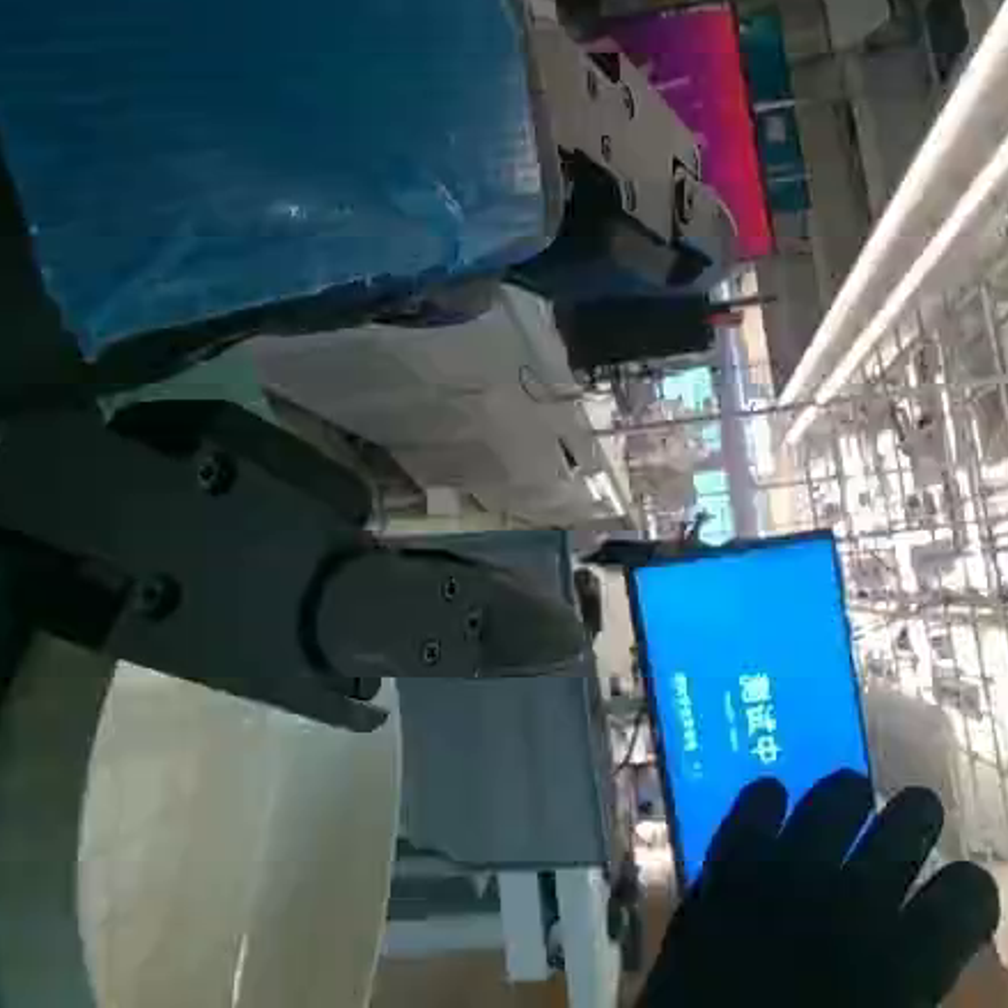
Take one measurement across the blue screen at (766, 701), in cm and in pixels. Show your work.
Actual size: about 33.7 cm
Opposite edges: (652, 720), (861, 686)
Size in the image = sqrt((861 - 652)^2 + (720 - 686)^2) = 212 px
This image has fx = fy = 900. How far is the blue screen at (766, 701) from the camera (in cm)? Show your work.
Depth = focal length * actual size / size in the image = 900 * 33.7 / 212 = 143.1 cm
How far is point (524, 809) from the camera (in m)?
1.14
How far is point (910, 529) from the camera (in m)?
5.43
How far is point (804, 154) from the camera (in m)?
5.09
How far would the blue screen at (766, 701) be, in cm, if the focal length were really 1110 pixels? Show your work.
Depth = focal length * actual size / size in the image = 1110 * 33.7 / 212 = 176.4 cm
